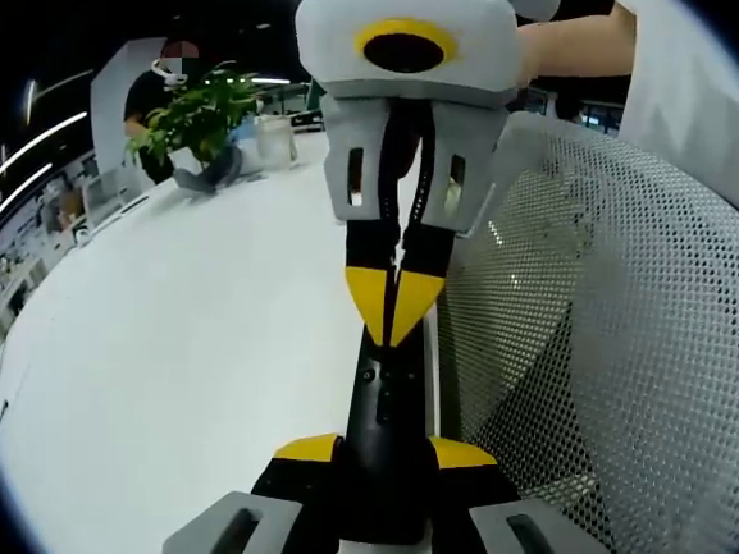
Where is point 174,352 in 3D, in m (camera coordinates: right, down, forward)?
(-0.157, 0.055, 0.169)

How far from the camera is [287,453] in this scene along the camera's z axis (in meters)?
0.08

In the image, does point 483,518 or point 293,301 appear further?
point 293,301

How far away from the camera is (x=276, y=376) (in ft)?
0.51

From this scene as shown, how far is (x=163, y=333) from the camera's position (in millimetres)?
186

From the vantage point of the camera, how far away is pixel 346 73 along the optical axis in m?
0.08

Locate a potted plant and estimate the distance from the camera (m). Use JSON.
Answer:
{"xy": [199, 118], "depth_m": 0.446}

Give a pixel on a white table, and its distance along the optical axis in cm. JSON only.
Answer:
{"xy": [182, 344], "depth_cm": 17.6}

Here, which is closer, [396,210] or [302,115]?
[396,210]

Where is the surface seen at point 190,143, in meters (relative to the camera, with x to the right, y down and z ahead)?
(-0.424, -0.324, 0.479)

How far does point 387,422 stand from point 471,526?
0.07 meters

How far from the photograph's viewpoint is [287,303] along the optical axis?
209mm

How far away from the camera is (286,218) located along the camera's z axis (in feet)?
1.15

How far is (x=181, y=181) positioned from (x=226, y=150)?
13.4cm

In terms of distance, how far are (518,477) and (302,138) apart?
4.440 ft

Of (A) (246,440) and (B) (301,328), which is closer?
(A) (246,440)

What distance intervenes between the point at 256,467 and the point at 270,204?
0.38 metres

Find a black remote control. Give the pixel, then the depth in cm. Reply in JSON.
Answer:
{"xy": [392, 407], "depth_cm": 12.0}

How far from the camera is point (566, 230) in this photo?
14.4 cm

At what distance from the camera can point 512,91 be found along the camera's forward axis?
7.5 centimetres
